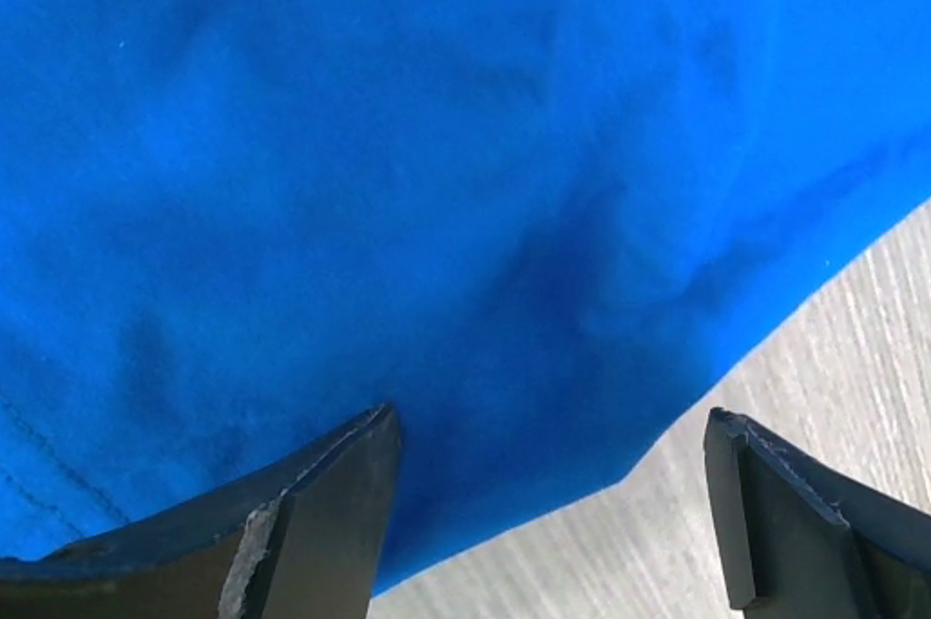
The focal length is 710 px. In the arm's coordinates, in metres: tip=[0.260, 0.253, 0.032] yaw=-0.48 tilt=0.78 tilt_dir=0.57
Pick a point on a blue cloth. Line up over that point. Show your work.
Blue cloth: at (493, 174)
Going straight down, the gripper lands at: (518, 411)
Error right in the image ≈ -0.006 m
Error up in the image ≈ 0.053 m
Image right, in the arm's axes = (cos(yaw), sin(yaw)) = (cos(-0.48), sin(-0.48)) = (0.887, -0.462)
Image up, in the arm's axes = (-sin(yaw), cos(yaw)) = (0.462, 0.887)
Move = error right · image right + error up · image up = -0.006 · (0.887, -0.462) + 0.053 · (0.462, 0.887) = (0.019, 0.050) m
Target = tip + move = (0.260, 0.253) + (0.019, 0.050) = (0.279, 0.303) m
Length of the move = √(0.019² + 0.050²) = 0.053 m
Already lined up (within 0.02 m)? 0.053 ≥ 0.02, so no
